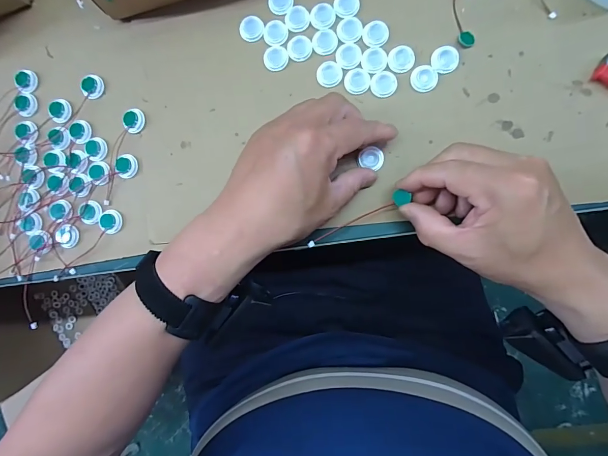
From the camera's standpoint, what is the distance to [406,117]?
1.038 ft

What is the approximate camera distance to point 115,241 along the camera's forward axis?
32.8cm

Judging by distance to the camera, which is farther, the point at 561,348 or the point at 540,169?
the point at 561,348

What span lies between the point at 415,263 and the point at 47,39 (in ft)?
1.59

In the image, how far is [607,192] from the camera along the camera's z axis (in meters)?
0.31

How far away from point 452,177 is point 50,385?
33.4 centimetres

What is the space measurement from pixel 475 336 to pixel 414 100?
281 millimetres

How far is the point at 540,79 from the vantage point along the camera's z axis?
31.1 cm

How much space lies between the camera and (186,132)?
326 mm

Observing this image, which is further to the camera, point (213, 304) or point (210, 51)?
point (210, 51)

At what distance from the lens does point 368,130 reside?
27.1 cm

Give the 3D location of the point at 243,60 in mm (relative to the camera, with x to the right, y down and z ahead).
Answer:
(-57, -157, 322)

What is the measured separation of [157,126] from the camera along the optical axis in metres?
0.33

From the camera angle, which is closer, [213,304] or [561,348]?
[213,304]

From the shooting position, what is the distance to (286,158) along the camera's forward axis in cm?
24.4

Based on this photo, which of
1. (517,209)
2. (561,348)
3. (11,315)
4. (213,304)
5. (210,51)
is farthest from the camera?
(11,315)

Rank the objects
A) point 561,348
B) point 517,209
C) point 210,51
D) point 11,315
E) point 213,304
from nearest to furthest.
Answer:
point 517,209, point 213,304, point 561,348, point 210,51, point 11,315

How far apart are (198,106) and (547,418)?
121.5cm

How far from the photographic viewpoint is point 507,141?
312 mm

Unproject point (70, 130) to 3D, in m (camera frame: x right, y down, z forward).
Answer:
(-0.229, -0.096, 0.326)

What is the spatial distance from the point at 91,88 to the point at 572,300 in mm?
442

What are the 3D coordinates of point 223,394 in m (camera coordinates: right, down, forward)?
(-0.099, 0.202, 0.417)

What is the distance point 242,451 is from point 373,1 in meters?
0.41
